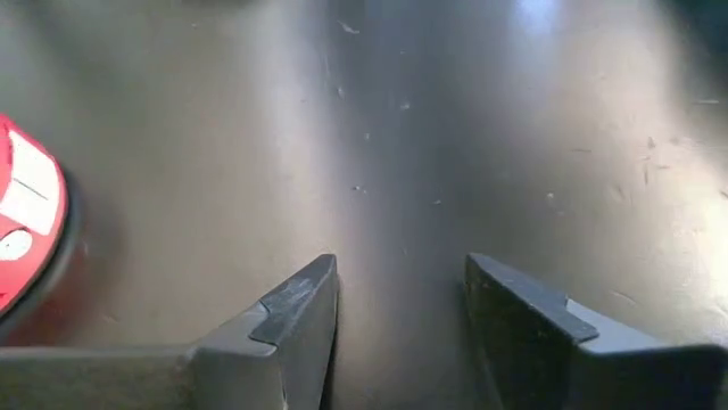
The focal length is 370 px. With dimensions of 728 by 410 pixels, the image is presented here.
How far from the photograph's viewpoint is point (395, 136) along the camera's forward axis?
0.471 ft

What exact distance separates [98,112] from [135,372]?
0.150m

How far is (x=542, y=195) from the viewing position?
13.3 cm

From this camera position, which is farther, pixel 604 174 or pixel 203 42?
pixel 203 42

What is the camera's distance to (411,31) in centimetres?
17.3

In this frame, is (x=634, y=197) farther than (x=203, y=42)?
No

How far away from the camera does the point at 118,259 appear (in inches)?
4.64

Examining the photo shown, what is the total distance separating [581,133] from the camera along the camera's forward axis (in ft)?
0.481

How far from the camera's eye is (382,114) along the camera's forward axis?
0.148m

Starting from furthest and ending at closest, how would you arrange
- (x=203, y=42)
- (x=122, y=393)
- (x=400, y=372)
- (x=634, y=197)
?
1. (x=203, y=42)
2. (x=634, y=197)
3. (x=400, y=372)
4. (x=122, y=393)

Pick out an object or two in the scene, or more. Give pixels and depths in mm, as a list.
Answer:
- red-sided tin [23, 229]: 102 mm

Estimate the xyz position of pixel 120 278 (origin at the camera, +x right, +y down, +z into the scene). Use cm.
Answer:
(-7.8, 2.3, 11.5)

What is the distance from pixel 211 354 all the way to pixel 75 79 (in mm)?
172

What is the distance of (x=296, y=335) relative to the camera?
0.066m

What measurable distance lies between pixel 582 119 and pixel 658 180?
3.6 cm

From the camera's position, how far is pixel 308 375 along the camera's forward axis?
0.247 feet

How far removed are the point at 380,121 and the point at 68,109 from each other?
12.5 centimetres

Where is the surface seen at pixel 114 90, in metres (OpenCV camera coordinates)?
(-0.105, -0.048, 0.151)
